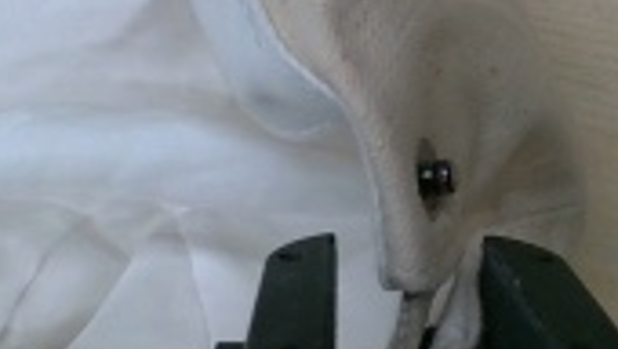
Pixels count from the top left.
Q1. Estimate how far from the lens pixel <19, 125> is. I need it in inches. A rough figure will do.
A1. 8

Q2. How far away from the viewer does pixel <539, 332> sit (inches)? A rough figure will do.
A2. 3

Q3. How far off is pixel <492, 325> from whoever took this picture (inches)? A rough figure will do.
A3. 4

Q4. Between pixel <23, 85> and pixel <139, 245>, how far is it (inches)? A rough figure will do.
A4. 2

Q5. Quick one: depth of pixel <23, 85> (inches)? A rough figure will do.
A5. 8

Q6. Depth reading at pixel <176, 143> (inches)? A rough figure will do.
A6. 7

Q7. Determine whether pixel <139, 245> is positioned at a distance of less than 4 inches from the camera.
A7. No.

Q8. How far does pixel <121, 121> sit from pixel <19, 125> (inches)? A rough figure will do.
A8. 1

